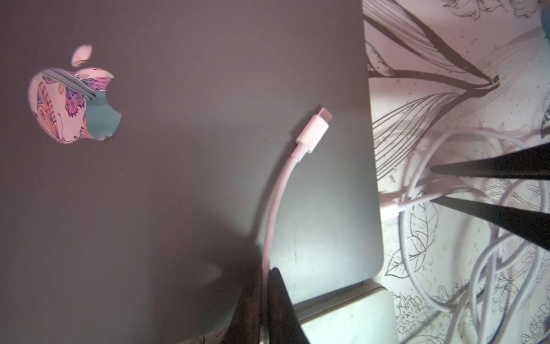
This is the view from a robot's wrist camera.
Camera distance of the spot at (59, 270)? 8.1 centimeters
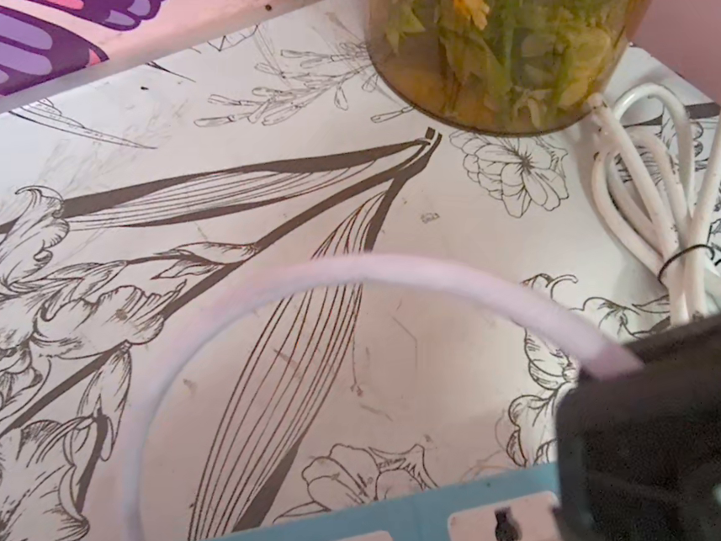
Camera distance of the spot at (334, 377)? 21.8 centimeters
